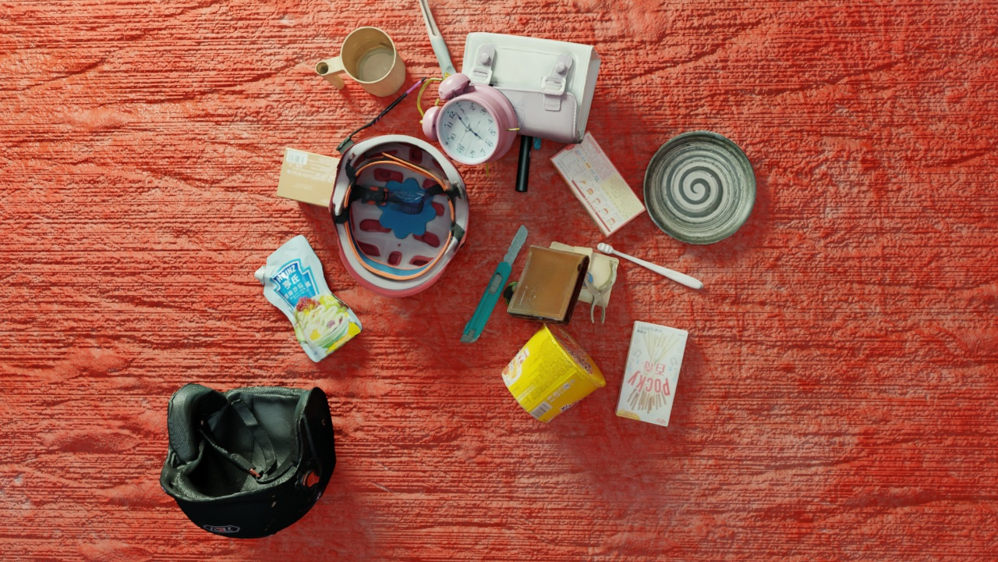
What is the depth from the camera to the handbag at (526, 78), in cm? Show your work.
Edge pixels: (461, 71), (594, 89)
True span across the view ≈ 20.6 cm
Apparent span = √((594 - 461)² + (89 - 71)²) = 134 px
Focal length ≈ 720 px
Distance = focal length × true span / apparent span = 720 × 20.6 / 134 = 110.7 cm
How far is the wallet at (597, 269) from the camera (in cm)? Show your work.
Edge pixels: (548, 246), (618, 264)
True span across the view ≈ 11.6 cm
Apparent span = √((618 - 548)² + (264 - 246)²) = 72 px
Distance = focal length × true span / apparent span = 720 × 11.6 / 72 = 116.0 cm
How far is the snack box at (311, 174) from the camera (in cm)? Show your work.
Edge pixels: (280, 171), (334, 183)
True span across the view ≈ 8.7 cm
Apparent span = √((334 - 280)² + (183 - 171)²) = 55 px
Distance = focal length × true span / apparent span = 720 × 8.7 / 55 = 113.9 cm
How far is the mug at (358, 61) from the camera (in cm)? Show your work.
Edge pixels: (314, 67), (405, 67)
True span across the view ≈ 14.3 cm
Apparent span = 405 - 314 = 91 px
Distance = focal length × true span / apparent span = 720 × 14.3 / 91 = 113.1 cm
